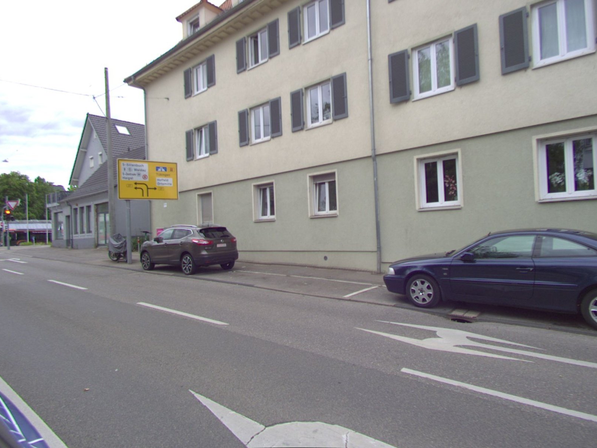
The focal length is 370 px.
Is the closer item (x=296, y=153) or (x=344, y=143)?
(x=344, y=143)

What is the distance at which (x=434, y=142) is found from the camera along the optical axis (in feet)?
32.4

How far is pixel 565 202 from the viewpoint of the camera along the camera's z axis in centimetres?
808

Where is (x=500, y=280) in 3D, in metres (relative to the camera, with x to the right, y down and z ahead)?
(3.23, 0.88, 5.92)

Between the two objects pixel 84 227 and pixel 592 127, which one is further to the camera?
pixel 84 227

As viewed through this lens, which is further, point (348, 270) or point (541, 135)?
point (348, 270)

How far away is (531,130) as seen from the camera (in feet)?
27.7

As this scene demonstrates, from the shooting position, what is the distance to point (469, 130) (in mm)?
9273

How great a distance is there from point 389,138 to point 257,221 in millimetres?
6137

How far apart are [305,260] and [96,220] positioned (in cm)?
1871

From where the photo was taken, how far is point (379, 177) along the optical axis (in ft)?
36.1

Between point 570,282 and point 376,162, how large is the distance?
21.0 feet

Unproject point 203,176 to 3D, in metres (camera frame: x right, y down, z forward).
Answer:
(-4.26, -2.07, 16.68)

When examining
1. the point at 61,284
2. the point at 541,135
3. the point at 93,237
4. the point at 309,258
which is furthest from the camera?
the point at 93,237

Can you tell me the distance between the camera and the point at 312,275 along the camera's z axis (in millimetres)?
10697

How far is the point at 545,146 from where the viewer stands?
8.46 m

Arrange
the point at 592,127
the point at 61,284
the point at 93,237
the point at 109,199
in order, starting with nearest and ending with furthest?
the point at 592,127, the point at 61,284, the point at 109,199, the point at 93,237

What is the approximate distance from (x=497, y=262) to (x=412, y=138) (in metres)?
5.17

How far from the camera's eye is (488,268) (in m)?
6.03

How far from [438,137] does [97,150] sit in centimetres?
3431

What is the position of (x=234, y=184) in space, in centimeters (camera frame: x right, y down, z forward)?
(-262, -159, 1534)

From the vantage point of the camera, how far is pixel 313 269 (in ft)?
39.0

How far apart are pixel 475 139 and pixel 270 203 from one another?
976cm
